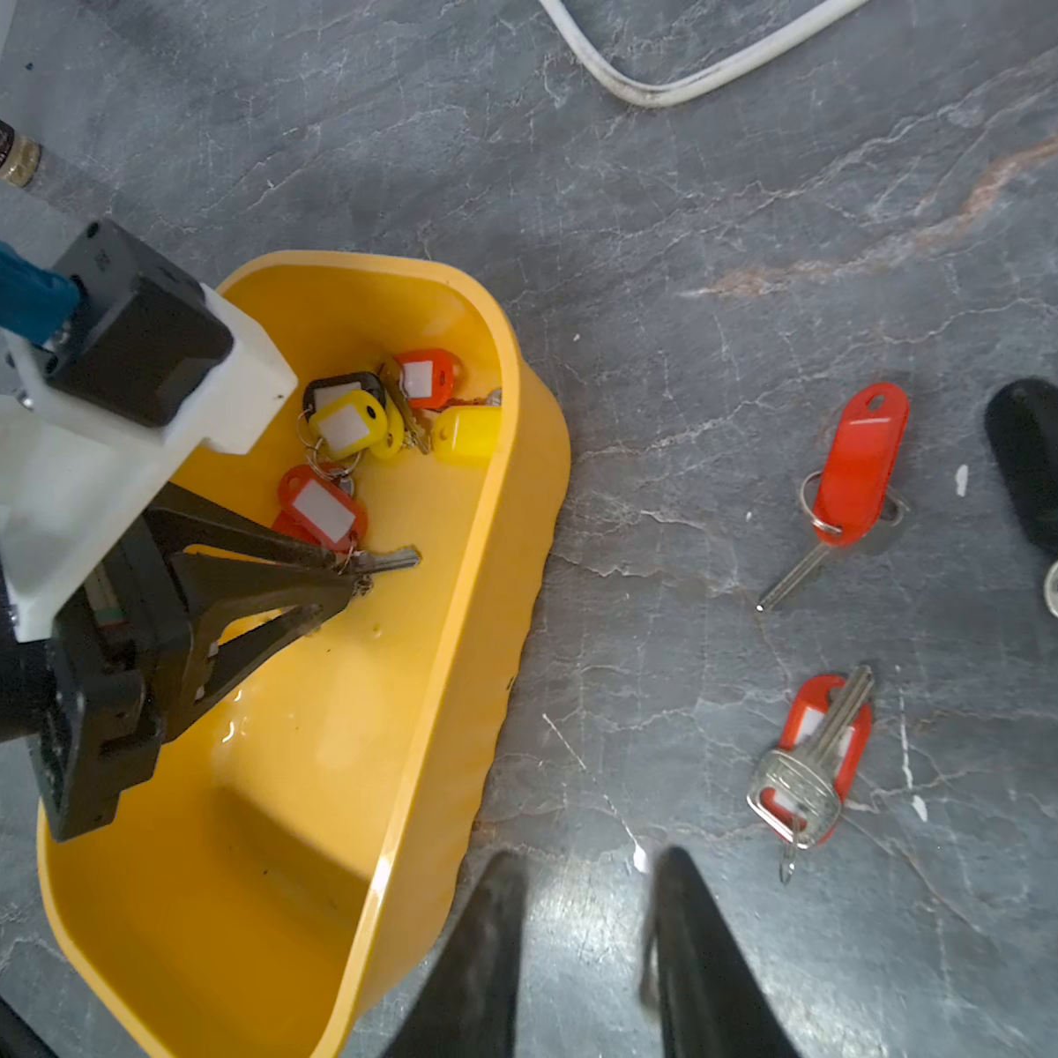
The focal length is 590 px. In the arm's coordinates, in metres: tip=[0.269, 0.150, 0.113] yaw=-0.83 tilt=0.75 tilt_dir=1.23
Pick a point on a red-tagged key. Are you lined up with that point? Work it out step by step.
Red-tagged key: pixel (855, 472)
Spot straight below the gripper: (726, 755)
Gap right in the image: about 0.044 m
Gap up in the image: about 0.081 m
Image right, in the arm's axes = (cos(yaw), sin(yaw)) = (cos(-0.83), sin(-0.83)) = (0.675, -0.738)
Image up, in the arm's axes = (-sin(yaw), cos(yaw)) = (0.738, 0.675)
Move = gap right * image right + gap up * image up = 0.044 * (0.675, -0.738) + 0.081 * (0.738, 0.675) = (0.089, 0.022) m
New position = tip + move = (0.269, 0.150) + (0.089, 0.022) = (0.358, 0.172) m
Length of the move = sqrt(0.089^2 + 0.022^2) = 0.092 m
Lined up (within 0.02 m)? 0.092 >= 0.02, so no
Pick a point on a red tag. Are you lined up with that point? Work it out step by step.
Red tag: pixel (808, 711)
Spot straight below the gripper: (726, 755)
Gap right in the image: about 0.026 m
Gap up in the image: about 0.014 m
Image right, in the arm's axes = (cos(yaw), sin(yaw)) = (cos(-0.83), sin(-0.83)) = (0.675, -0.738)
Image up, in the arm's axes = (-sin(yaw), cos(yaw)) = (0.738, 0.675)
Move = gap right * image right + gap up * image up = 0.026 * (0.675, -0.738) + 0.014 * (0.738, 0.675) = (0.028, -0.010) m
New position = tip + move = (0.269, 0.150) + (0.028, -0.010) = (0.297, 0.140) m
Length of the move = sqrt(0.028^2 + (-0.010)^2) = 0.030 m
Lined up (within 0.02 m)? 0.030 >= 0.02, so no
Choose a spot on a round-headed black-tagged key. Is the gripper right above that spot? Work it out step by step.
Round-headed black-tagged key: pixel (1043, 453)
Spot straight below the gripper: (726, 755)
Gap right in the image: about 0.092 m
Gap up in the image: about 0.083 m
Image right, in the arm's axes = (cos(yaw), sin(yaw)) = (cos(-0.83), sin(-0.83)) = (0.675, -0.738)
Image up, in the arm's axes = (-sin(yaw), cos(yaw)) = (0.738, 0.675)
Move = gap right * image right + gap up * image up = 0.092 * (0.675, -0.738) + 0.083 * (0.738, 0.675) = (0.123, -0.012) m
New position = tip + move = (0.269, 0.150) + (0.123, -0.012) = (0.392, 0.138) m
Length of the move = sqrt(0.123^2 + (-0.012)^2) = 0.124 m
Lined up (within 0.02 m)? 0.124 >= 0.02, so no
